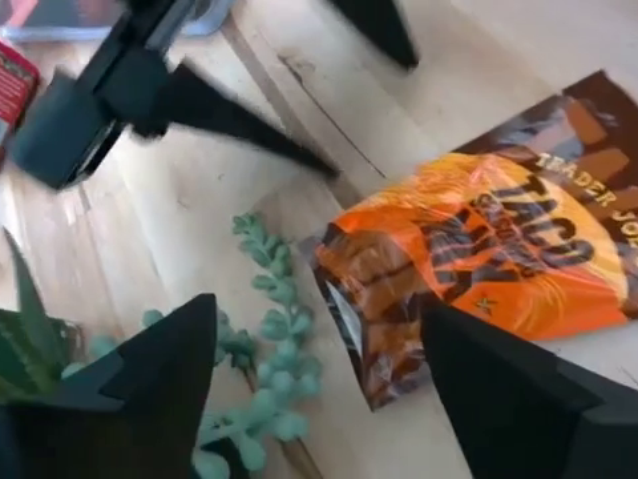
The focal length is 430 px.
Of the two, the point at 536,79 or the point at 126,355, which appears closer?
the point at 126,355

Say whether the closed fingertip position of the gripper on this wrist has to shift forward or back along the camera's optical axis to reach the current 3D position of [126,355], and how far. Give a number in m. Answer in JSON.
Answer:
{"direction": "back", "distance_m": 0.041}

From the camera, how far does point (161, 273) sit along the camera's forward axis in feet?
0.662

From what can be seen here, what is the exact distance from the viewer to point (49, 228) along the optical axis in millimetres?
240

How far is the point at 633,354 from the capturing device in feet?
0.438

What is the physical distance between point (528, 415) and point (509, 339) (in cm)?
1.6

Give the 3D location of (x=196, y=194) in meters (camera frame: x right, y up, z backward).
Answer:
(-0.061, 0.022, -0.209)

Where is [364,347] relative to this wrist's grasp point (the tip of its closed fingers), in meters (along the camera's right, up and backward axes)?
(0.014, -0.017, -0.035)

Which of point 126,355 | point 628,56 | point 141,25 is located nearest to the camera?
point 126,355

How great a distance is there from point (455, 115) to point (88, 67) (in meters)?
0.133

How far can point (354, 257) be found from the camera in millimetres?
149

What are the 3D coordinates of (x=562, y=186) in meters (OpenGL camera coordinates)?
(0.082, 0.018, -0.153)

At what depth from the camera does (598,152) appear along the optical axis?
0.152 m

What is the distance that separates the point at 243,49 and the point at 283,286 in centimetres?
13.5

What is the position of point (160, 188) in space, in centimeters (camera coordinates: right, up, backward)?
(-8.3, 2.7, -21.8)

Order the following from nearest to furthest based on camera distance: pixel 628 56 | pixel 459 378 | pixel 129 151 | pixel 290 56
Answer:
pixel 459 378, pixel 628 56, pixel 290 56, pixel 129 151

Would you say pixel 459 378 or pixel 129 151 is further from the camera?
pixel 129 151

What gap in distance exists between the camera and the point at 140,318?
199 millimetres

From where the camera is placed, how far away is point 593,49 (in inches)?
6.45

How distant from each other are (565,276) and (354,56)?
0.420ft

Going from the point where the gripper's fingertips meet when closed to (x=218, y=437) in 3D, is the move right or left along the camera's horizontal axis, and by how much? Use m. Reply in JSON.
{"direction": "left", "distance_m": 0.032}

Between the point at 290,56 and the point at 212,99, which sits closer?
the point at 212,99

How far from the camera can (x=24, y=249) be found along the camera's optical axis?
24.2cm

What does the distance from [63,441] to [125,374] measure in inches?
0.86

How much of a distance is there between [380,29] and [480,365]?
0.432 feet

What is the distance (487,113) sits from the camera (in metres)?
0.170

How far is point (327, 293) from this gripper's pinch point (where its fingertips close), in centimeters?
4.6
